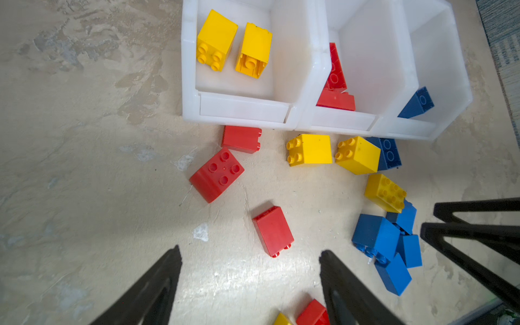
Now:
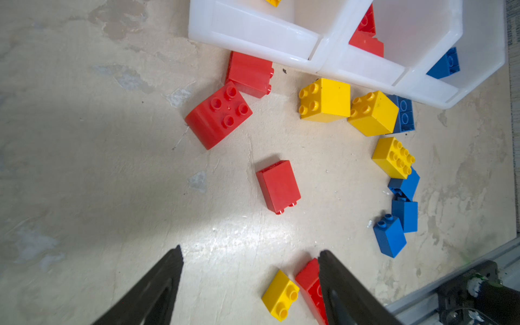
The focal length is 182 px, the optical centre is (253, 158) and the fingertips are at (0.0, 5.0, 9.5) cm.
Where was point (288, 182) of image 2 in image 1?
[281, 227]
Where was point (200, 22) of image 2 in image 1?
[190, 111]
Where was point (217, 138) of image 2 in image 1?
[215, 193]
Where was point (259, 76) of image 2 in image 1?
[248, 137]
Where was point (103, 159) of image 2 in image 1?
[124, 220]
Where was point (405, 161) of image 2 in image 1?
[396, 196]
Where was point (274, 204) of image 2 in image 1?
[269, 248]
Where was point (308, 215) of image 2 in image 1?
[305, 256]
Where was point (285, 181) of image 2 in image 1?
[277, 226]
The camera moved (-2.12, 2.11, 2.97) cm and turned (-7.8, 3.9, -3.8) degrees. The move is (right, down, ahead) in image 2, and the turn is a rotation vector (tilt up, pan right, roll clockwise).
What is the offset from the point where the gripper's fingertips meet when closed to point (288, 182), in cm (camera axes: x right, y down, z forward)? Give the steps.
Same point in image 1: (281, 227)
Lens distortion: small
Corrected for the turn = (281, 227) rotated by (7.8, -3.9, 3.8) degrees = (264, 201)
Shift in x = 264 - 288 = -24 px
Pixels from centre = 264 - 253 = 11 px
Depth = (focal length * move right - pixels from centre * move ahead) / shift = (182 * (-2.12) - 11 * 2.97) / (-24) = (-385.84 - 32.67) / (-24) = -418.51 / (-24) = 17.4 cm
Right of the camera = (x - centre x) * depth / focal length = (288 - 253) * 17.4 / 182 = 3.3 cm
Down from the camera = (y - centre y) * depth / focal length = (182 - 158) * 17.4 / 182 = 2.3 cm
Offset = (right, down, depth) - fingertips = (3.3, 2.3, 17.4) - (0.0, 5.0, 9.5) = (3.3, -2.7, 7.9) cm
Between the fingers? no
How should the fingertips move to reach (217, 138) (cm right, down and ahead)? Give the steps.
Same point in image 1: (215, 193)
Lens distortion: small, but non-square pixels can throw off triangulation
Depth by eye ≈ 15.1 cm
Right of the camera = (x - centre x) * depth / focal length = (217 - 253) * 15.1 / 182 = -3.0 cm
Down from the camera = (y - centre y) * depth / focal length = (138 - 158) * 15.1 / 182 = -1.7 cm
Offset = (right, down, depth) - fingertips = (-3.0, -1.7, 15.1) - (0.0, 5.0, 9.5) = (-3.0, -6.7, 5.6) cm
Between the fingers? no
